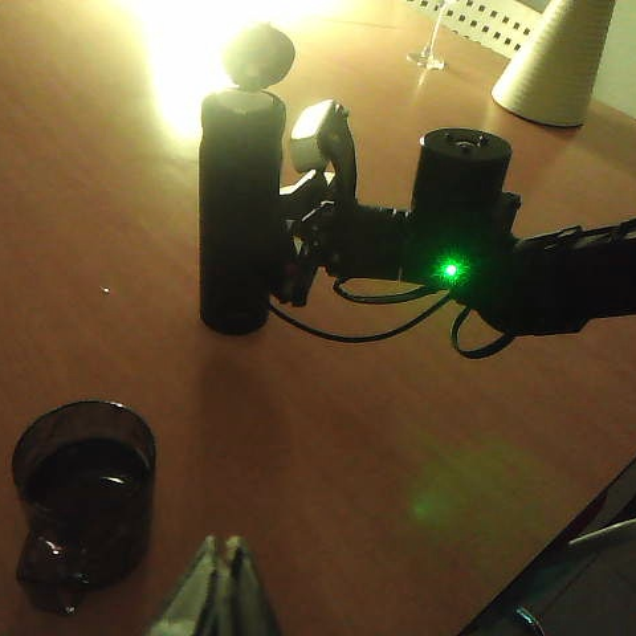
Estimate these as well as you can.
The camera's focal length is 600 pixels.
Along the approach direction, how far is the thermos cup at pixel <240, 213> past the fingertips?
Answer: Still 38.1 cm.
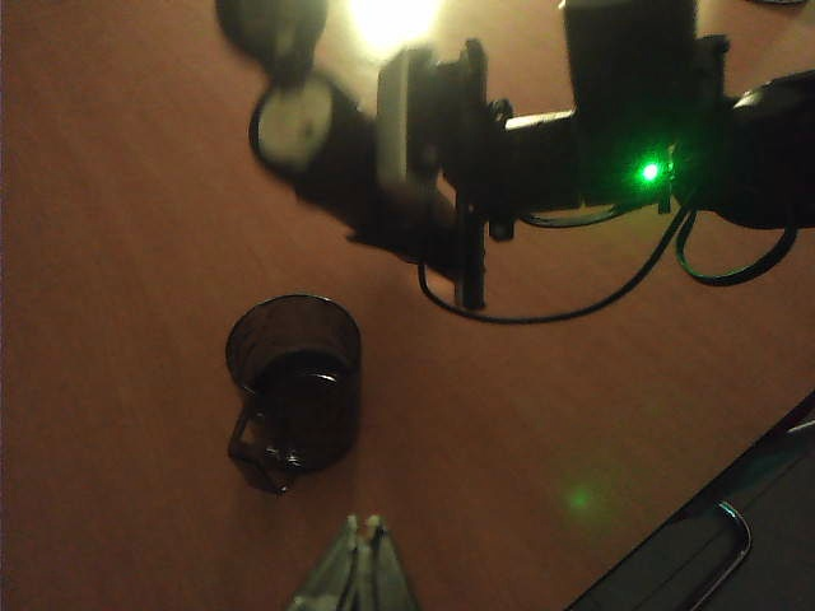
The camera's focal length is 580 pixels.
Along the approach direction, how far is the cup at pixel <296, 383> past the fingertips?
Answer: Still 26.3 cm.
